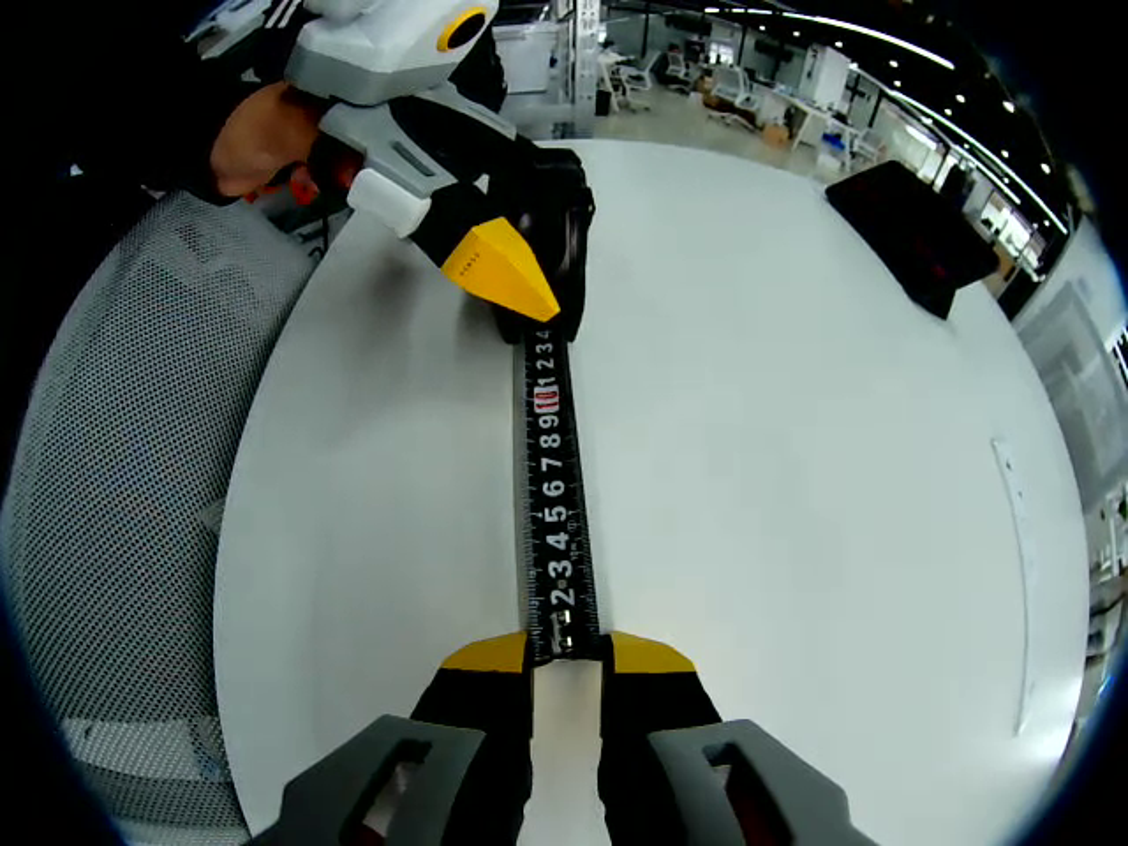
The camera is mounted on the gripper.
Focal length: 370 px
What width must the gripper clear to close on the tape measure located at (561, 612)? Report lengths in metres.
approximately 0.021m

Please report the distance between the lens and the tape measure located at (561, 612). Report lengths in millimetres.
approximately 111mm

